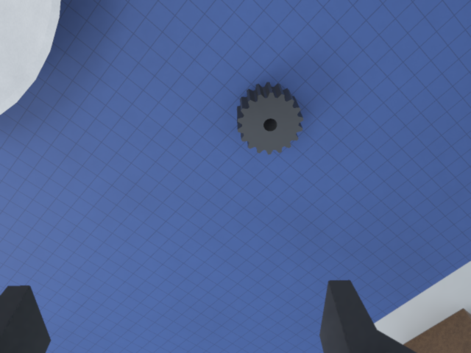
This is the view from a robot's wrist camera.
Query: What lateral offset do the fingertips have to make up to be aligned with the gear (cm)? A rough figure will do.
Result: The sideways correction needed to align the end effector with the gear is 3 cm to the right.
Query: What lateral offset do the fingertips have to make up to be aligned with the point at (468, 201) (cm)? A rough figure will do.
Result: The sideways correction needed to align the end effector with the point at (468, 201) is 14 cm to the right.
Query: What lateral offset do the fingertips have to make up to be aligned with the point at (39, 9) (cm)? A rough figure will do.
Result: The sideways correction needed to align the end effector with the point at (39, 9) is 6 cm to the left.
